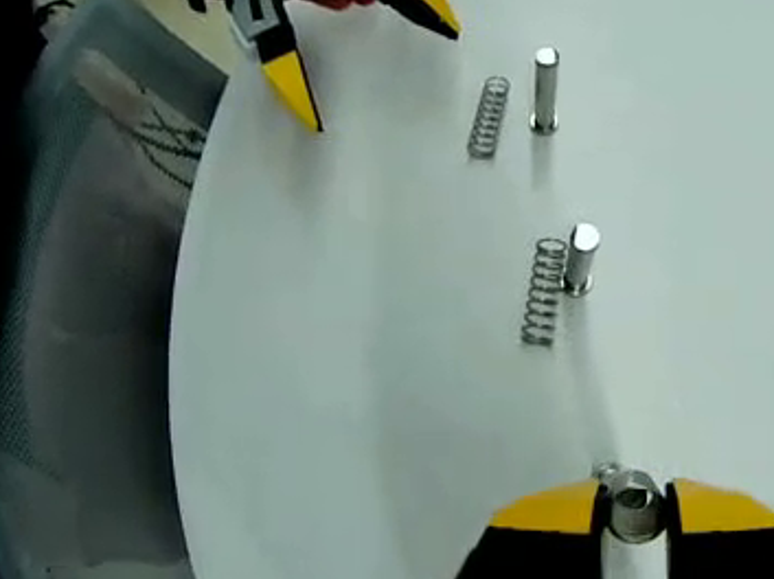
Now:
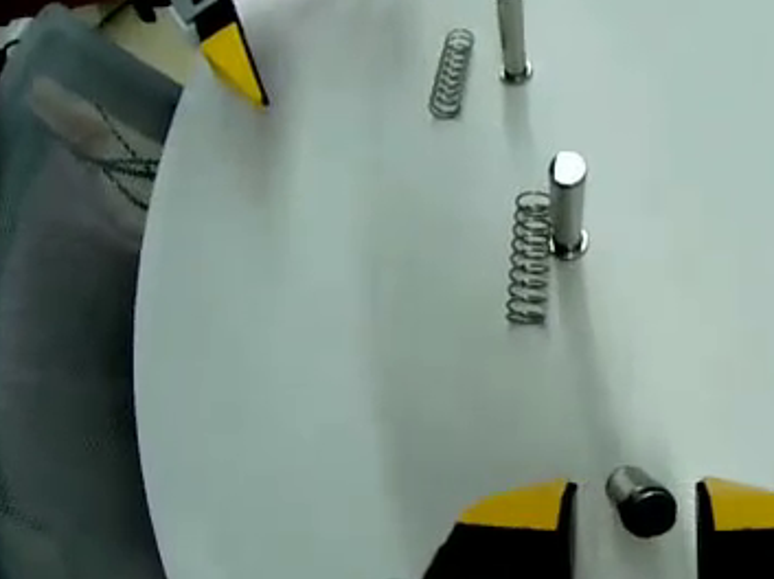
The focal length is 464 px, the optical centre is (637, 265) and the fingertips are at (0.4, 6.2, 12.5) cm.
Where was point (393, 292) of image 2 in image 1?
[424, 308]
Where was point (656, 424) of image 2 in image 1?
[640, 437]
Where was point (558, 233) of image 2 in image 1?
[568, 274]
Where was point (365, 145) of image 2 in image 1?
[402, 173]
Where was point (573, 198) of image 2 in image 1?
[585, 258]
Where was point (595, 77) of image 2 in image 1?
[613, 136]
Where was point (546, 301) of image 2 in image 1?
[555, 329]
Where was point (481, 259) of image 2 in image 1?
[501, 289]
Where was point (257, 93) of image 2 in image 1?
[313, 120]
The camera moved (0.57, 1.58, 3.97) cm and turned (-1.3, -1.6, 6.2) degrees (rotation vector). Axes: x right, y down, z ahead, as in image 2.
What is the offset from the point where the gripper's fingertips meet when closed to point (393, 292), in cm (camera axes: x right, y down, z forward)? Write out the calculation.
In image 1: (424, 308)
Lens distortion: too large to triangulate
Depth ~ 17.2 cm
Right of the camera ~ -10.0 cm
Down from the camera ~ 1.1 cm
From the fingertips = (right, down, depth) - fingertips = (-10.0, 1.1, 17.2) - (0.4, 6.2, 12.5) = (-10.4, -5.1, 4.7) cm
Is that point where the fingertips would close? no
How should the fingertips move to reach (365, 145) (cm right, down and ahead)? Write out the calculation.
In image 1: (402, 173)
Lens distortion: too large to triangulate
Depth ~ 19.3 cm
Right of the camera ~ -13.3 cm
Down from the camera ~ -5.9 cm
From the fingertips = (right, down, depth) - fingertips = (-13.3, -5.9, 19.3) - (0.4, 6.2, 12.5) = (-13.7, -12.1, 6.8) cm
Is that point where the fingertips would close? no
